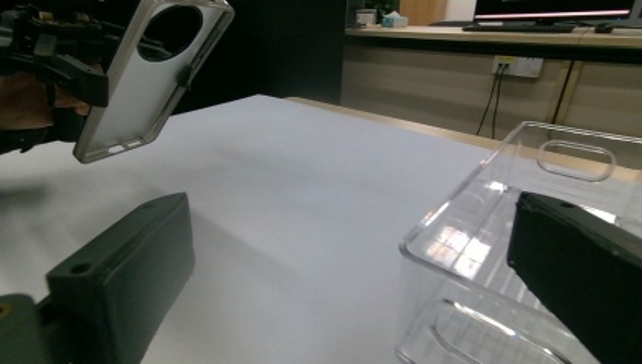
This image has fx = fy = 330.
Estimate the camera's range to point column 164, row 326. I need it in cm. Just the number.
Answer:
20.6
Distance of point column 359, row 232 from the lens in cm? Just the number.
Answer:
28.7
point column 359, row 106 or point column 620, row 79 nearer to camera
Answer:
point column 620, row 79
Camera distance of point column 18, row 122 in cm? Just the number.
Answer:
27.7
How far is it from point column 620, row 79 over to point column 18, row 122 in cm? Just the number.
Answer:
159.3
